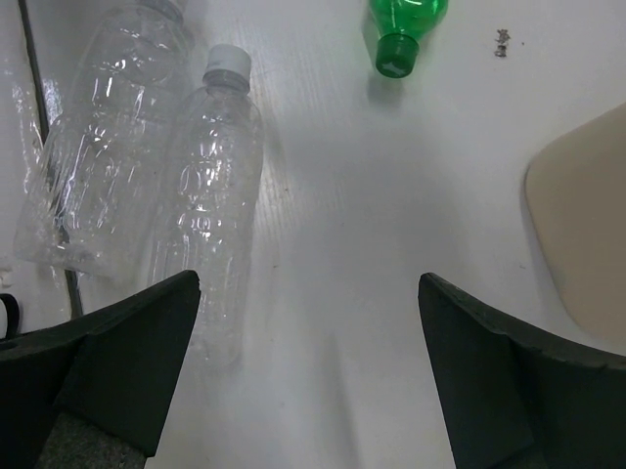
From the camera's view, to which side is the green plastic bottle at (403,21) displaced from the gripper, left or right? Answer: right
Measuring the gap starting at the white cap at (229,58) and ending at the gripper, which direction would the ruler point, from the camera's view, left or right? Answer: right
If this photo were printed on thin paper and viewed through the back against a light, would the white cap at (229,58) appear to the right or left of the green plastic bottle at (403,21)? Answer: right
